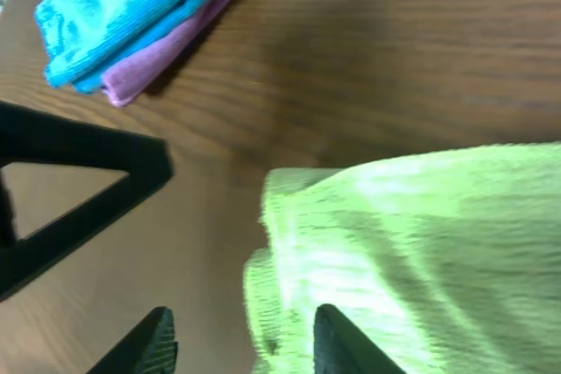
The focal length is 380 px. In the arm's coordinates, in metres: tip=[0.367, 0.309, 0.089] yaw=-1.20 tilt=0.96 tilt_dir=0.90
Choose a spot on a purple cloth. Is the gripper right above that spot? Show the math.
Purple cloth: at (131, 74)
Spot straight below the gripper: (367, 336)
Offset right in the image ≈ -0.139 m
Offset up in the image ≈ 0.178 m
Image right, in the arm's axes = (cos(yaw), sin(yaw)) = (cos(-1.20), sin(-1.20)) = (0.362, -0.932)
Image up, in the arm's axes = (-sin(yaw), cos(yaw)) = (0.932, 0.362)
Move = offset right · image right + offset up · image up = -0.139 · (0.362, -0.932) + 0.178 · (0.932, 0.362) = (0.116, 0.194) m
Target = tip + move = (0.367, 0.309) + (0.116, 0.194) = (0.483, 0.503) m
Distance to move = √(0.116² + 0.194²) = 0.226 m
Lined up (within 0.02 m)? 0.226 ≥ 0.02, so no
